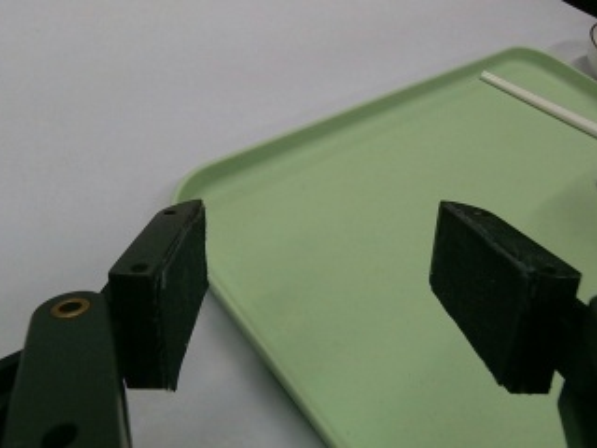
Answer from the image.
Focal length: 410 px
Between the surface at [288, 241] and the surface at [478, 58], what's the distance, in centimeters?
approximately 28.6 cm
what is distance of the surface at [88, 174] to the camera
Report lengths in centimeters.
approximately 19.5 cm
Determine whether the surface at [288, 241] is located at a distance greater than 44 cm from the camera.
no
